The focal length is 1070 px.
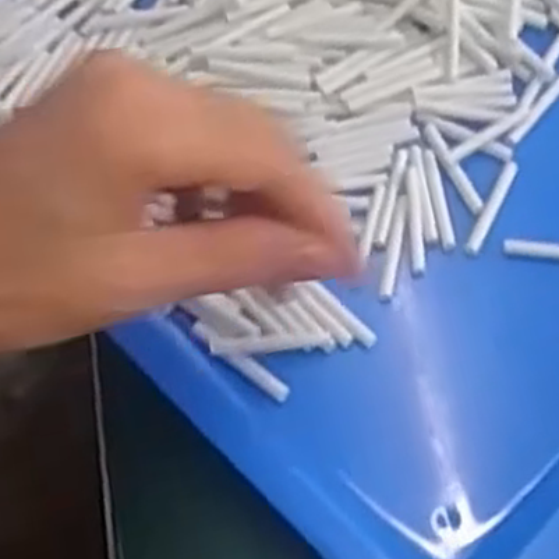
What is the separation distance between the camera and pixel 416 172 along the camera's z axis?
393 millimetres

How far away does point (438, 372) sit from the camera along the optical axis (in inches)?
14.35

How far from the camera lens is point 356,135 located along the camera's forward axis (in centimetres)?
39.9

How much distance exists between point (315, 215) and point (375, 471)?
0.338ft

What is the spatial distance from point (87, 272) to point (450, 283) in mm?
155

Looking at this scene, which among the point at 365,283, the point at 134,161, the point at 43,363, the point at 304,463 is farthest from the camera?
the point at 43,363

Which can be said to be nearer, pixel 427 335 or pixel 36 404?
pixel 427 335

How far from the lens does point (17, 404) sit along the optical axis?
75.1 centimetres

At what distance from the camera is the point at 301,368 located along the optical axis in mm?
367

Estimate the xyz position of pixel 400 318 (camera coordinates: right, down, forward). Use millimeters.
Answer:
(43, 14, 374)

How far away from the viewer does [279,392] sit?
1.178 feet

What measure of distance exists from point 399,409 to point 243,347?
0.183 ft

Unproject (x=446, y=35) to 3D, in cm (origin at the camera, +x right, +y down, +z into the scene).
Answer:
(6.6, -9.6, 41.2)

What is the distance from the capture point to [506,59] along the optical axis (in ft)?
1.35

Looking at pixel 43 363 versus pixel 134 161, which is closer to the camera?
pixel 134 161

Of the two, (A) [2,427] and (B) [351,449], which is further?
(A) [2,427]

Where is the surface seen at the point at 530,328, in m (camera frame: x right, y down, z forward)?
(0.087, 0.017, 0.369)

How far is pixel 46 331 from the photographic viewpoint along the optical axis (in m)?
0.27

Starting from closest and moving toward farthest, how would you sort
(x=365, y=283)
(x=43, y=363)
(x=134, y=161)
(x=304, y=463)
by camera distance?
(x=134, y=161)
(x=304, y=463)
(x=365, y=283)
(x=43, y=363)

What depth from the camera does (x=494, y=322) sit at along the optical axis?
1.217 ft

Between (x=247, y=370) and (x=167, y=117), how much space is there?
124mm

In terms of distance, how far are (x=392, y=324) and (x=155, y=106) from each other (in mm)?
146
